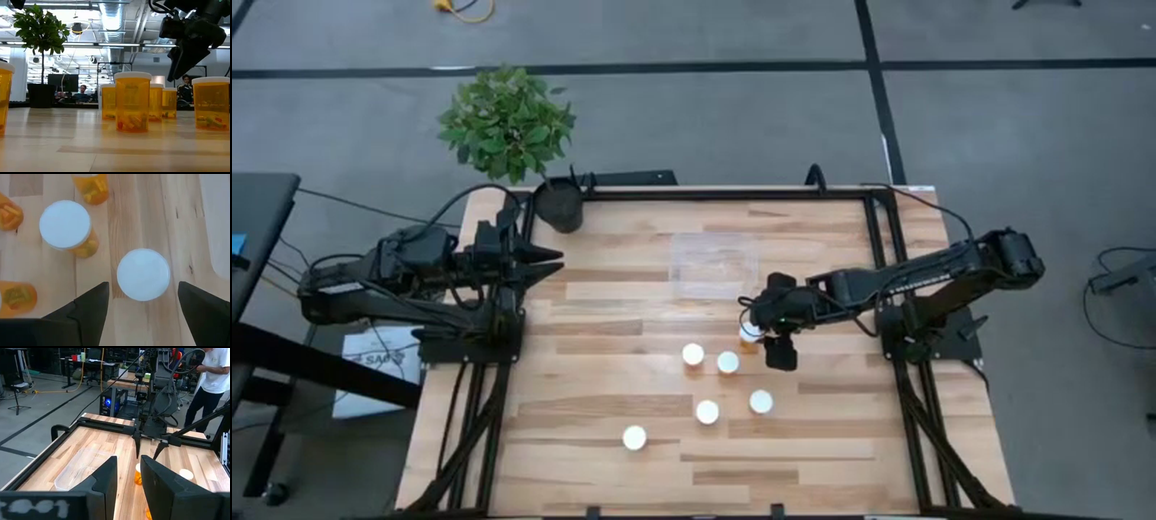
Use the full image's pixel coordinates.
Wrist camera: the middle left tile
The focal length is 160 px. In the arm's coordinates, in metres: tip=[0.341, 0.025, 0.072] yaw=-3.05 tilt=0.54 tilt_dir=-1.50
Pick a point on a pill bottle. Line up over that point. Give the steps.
Pill bottle: at (143, 274)
Going straight down, the gripper lands at: (142, 287)
Offset right in the image ≈ 0.001 m
Offset up in the image ≈ 0.011 m
Image right, in the arm's axes = (cos(yaw), sin(yaw)) = (cos(-3.05), sin(-3.05)) = (-0.996, -0.091)
Image up, in the arm's axes = (-sin(yaw), cos(yaw)) = (0.091, -0.996)
Move = offset right · image right + offset up · image up = 0.001 · (-0.996, -0.091) + 0.011 · (0.091, -0.996) = (0.000, -0.011) m
Goal = tip + move = (0.341, 0.025) + (0.000, -0.011) = (0.341, 0.014) m
Distance to move = √(0.000² + (-0.011)²) = 0.011 m
Lined up already (within 0.02 m)? 0.011 < 0.02, so yes
